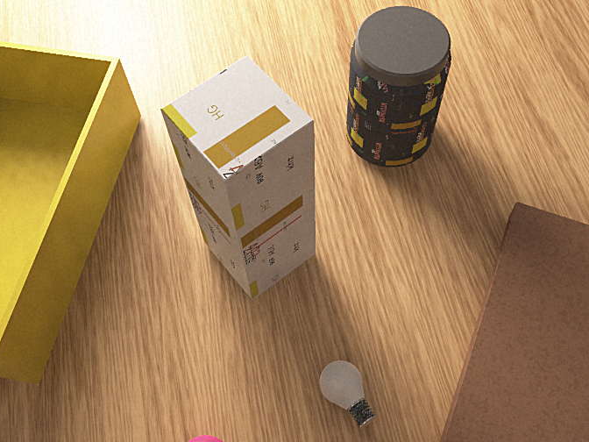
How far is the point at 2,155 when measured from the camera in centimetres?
67.0

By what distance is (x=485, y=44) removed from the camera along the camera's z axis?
2.367 feet

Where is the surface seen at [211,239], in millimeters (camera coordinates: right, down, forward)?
(-71, 16, 579)

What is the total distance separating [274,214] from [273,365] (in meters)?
0.14

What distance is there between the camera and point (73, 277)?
594 mm

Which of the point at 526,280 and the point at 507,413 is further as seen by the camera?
the point at 526,280

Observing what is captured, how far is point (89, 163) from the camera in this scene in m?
0.59

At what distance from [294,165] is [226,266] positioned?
0.17m

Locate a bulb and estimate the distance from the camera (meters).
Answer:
[346, 390], 0.522 meters

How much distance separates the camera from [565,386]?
1.706ft

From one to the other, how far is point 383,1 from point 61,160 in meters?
0.39

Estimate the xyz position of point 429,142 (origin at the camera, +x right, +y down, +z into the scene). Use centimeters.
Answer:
(12.7, -7.4, 64.2)

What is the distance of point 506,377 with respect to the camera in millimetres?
525

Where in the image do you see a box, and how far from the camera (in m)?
(247, 172), 0.427 m

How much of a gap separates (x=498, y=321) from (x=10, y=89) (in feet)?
1.72

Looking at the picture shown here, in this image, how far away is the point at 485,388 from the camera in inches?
20.52

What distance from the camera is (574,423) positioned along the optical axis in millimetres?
507

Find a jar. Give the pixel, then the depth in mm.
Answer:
(396,84), 545 mm
